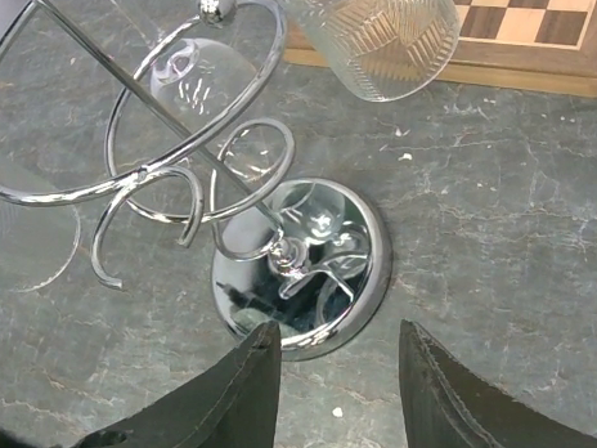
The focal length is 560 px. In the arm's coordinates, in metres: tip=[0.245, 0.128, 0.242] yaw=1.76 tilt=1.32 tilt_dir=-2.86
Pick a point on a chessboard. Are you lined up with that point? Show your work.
Chessboard: pixel (544, 8)
Where the gripper would land if lowered straight down: (470, 436)
Error right in the image ≈ 0.090 m
Error up in the image ≈ 0.302 m
Image right, in the arm's axes = (cos(yaw), sin(yaw)) = (cos(1.76), sin(1.76)) = (-0.188, 0.982)
Image up, in the arm's axes = (-sin(yaw), cos(yaw)) = (-0.982, -0.188)
Move = error right * image right + error up * image up = 0.090 * (-0.188, 0.982) + 0.302 * (-0.982, -0.188) = (-0.313, 0.032) m
Goal = tip + move = (0.245, 0.128) + (-0.313, 0.032) = (-0.068, 0.160) m
Length of the move = sqrt((-0.313)^2 + 0.032^2) = 0.315 m
Lined up (within 0.02 m)? 0.315 >= 0.02, so no
